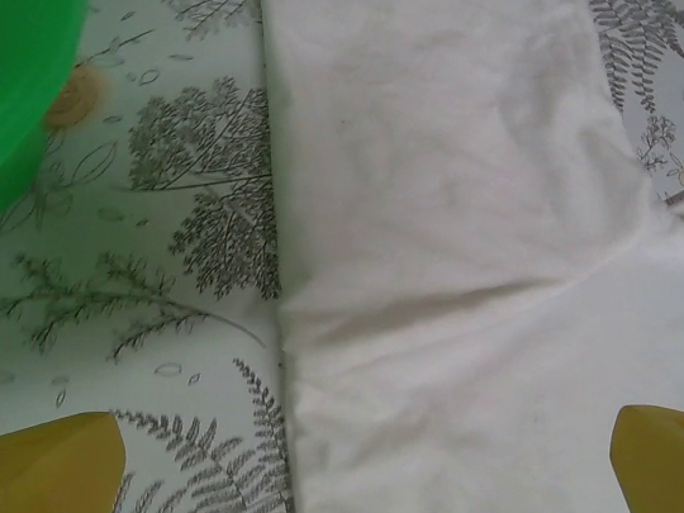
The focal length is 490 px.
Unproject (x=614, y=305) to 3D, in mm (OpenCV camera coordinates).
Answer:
(122, 22, 215)

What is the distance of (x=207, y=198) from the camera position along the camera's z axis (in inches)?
7.41

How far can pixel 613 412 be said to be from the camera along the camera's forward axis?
20.4 centimetres

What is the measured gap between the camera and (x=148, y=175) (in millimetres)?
185

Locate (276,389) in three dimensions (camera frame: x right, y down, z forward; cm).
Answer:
(-2.3, 4.8, 17.9)

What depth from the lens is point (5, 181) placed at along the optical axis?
6.20 inches

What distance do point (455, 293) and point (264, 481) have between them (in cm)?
10.1

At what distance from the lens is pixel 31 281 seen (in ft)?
0.56

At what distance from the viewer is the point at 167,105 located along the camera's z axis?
19.3 centimetres

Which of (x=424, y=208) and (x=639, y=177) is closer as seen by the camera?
(x=424, y=208)

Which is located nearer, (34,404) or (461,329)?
(34,404)

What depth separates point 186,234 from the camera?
0.18 meters

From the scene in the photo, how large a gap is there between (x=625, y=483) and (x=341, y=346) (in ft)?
0.36

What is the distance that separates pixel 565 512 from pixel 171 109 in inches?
8.68

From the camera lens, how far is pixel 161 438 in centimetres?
16.8

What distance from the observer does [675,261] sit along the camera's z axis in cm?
22.7

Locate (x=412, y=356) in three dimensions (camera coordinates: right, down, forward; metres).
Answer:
(0.027, 0.039, 0.191)

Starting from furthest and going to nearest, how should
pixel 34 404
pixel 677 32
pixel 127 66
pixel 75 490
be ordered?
1. pixel 677 32
2. pixel 127 66
3. pixel 34 404
4. pixel 75 490

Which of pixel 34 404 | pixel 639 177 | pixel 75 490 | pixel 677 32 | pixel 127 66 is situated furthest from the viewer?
pixel 677 32

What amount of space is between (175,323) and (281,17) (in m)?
0.14

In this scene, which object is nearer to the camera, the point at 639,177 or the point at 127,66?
the point at 127,66

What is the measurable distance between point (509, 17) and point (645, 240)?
0.413ft

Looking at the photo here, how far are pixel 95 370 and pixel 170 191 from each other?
68 mm
